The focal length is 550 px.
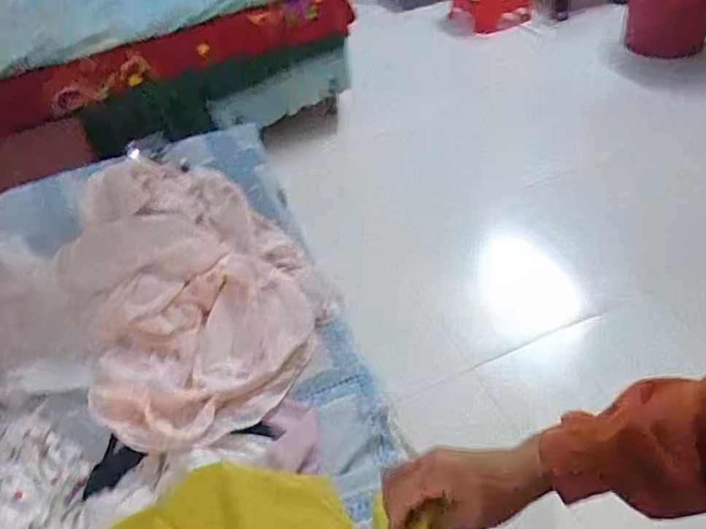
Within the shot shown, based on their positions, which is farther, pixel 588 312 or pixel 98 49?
pixel 98 49

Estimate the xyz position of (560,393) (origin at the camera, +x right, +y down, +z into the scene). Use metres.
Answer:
(0.618, 0.385, 1.625)

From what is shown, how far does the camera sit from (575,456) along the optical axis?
40.5 cm

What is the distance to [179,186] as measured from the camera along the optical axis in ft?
3.704

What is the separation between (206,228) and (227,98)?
1.308 metres

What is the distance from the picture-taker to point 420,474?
0.420 metres

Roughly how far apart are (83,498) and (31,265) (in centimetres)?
49.7

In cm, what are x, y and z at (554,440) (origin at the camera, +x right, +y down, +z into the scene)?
(15.1, 13.2, 40.9)

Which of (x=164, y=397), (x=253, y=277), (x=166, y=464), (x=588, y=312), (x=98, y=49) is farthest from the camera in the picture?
(x=98, y=49)

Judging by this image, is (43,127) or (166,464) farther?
(43,127)

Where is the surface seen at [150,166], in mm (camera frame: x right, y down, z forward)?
(-412, -200, 1132)

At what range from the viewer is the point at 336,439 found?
0.816 metres

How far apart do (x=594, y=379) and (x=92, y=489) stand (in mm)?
1426

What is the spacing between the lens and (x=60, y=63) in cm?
195.9

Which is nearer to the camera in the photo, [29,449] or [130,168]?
[29,449]

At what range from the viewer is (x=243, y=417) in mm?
843

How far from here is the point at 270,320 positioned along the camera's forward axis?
0.946 meters

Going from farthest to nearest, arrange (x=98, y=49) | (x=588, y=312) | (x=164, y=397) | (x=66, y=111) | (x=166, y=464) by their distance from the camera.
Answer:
(x=66, y=111), (x=98, y=49), (x=588, y=312), (x=164, y=397), (x=166, y=464)

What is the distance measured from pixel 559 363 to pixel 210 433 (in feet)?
3.653

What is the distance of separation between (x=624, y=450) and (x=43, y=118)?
2322mm

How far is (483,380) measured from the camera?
59.39 inches

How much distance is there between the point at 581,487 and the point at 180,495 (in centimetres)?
46.4

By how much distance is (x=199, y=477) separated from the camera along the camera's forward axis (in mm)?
672
